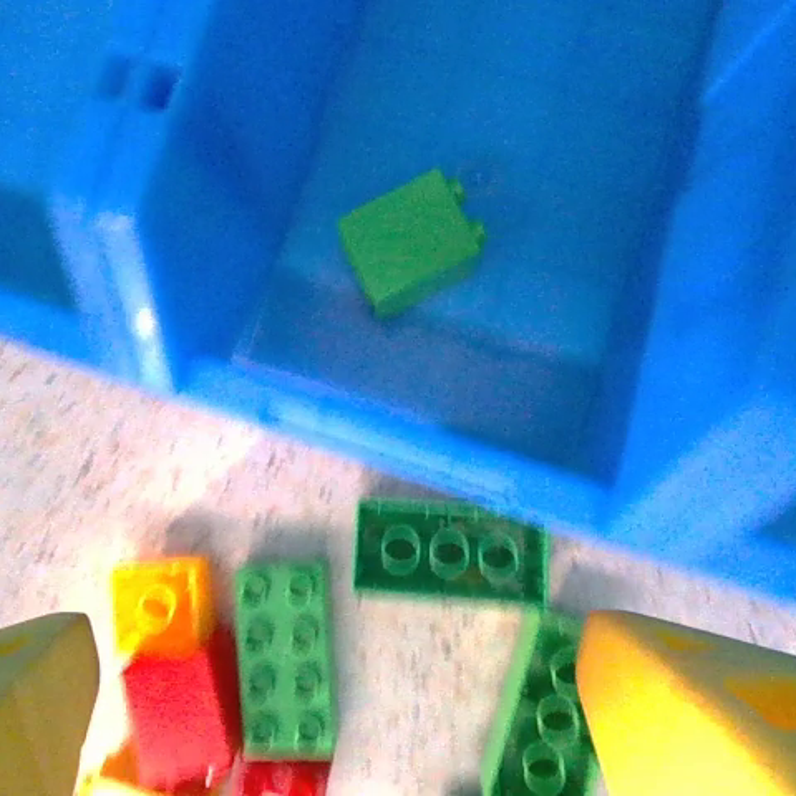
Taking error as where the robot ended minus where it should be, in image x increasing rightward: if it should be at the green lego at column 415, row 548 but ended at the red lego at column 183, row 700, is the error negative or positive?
negative
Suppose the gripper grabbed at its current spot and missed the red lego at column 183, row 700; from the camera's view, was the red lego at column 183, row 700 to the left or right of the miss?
left
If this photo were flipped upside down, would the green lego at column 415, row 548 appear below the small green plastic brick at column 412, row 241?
no
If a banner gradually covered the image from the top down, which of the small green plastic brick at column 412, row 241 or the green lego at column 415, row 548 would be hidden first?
the small green plastic brick
